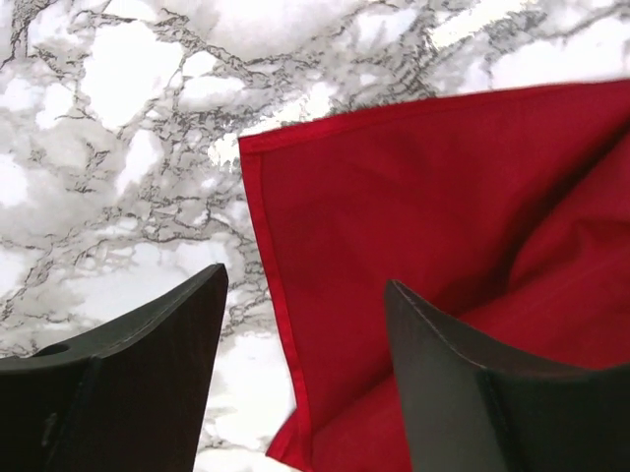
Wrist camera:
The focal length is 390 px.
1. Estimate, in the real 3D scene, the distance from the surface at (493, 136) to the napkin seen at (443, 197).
In the real scene, the surface at (493, 136) and the napkin seen at (443, 197) are separated by 0.037 meters, point to point.
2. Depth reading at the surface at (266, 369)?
Relative to the camera, the surface at (266, 369) sits at a depth of 0.247 meters.
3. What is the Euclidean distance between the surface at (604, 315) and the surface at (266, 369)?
The straight-line distance between the surface at (604, 315) and the surface at (266, 369) is 0.192 meters.
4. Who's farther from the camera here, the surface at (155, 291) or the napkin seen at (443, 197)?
Between the surface at (155, 291) and the napkin seen at (443, 197), the one lying at greater depth is the surface at (155, 291).
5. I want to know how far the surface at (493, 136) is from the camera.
As far as I can tell, the surface at (493, 136) is 0.184 meters from the camera.
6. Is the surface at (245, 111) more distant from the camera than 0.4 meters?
Nope.
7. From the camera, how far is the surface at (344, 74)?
The surface at (344, 74) lies at roughly 0.182 meters from the camera.
